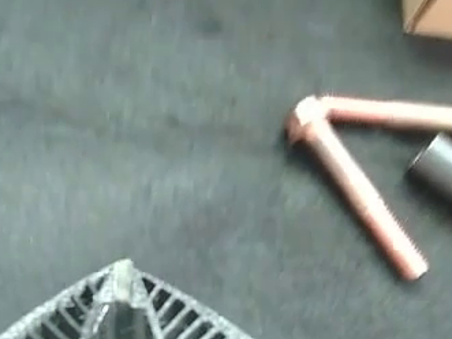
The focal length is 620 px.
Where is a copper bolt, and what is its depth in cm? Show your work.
Pixel: (307, 125)
Endpoints: (296, 107), (410, 279)
Span in pixels = √((410 - 296)² + (279 - 107)²) = 206 px
True span ≈ 7.1 cm
Depth = focal length · true span / span in pixels = 620 · 7.1 / 206 = 21.4 cm
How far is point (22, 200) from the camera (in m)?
0.207
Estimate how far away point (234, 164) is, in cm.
22.4
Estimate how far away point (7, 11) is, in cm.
23.5
